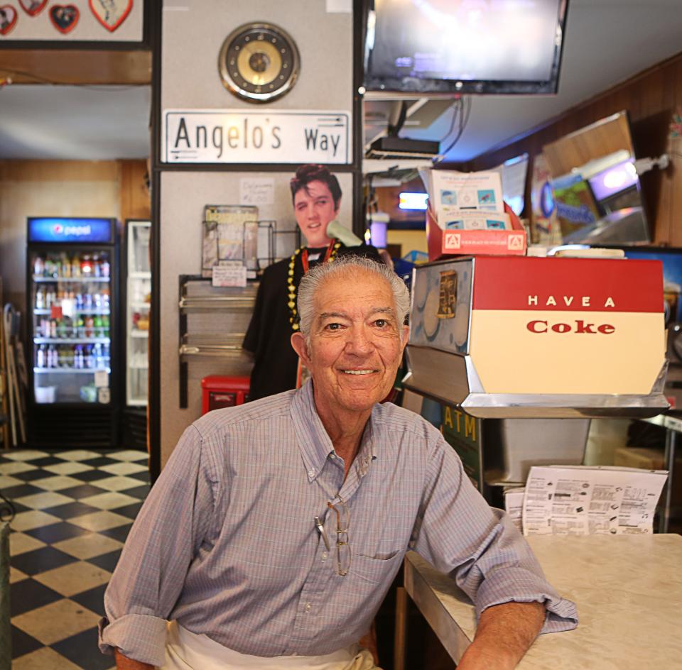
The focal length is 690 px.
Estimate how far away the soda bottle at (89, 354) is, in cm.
723.0
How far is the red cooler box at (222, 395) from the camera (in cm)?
299.2
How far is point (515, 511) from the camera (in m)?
1.650
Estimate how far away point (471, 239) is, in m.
1.709
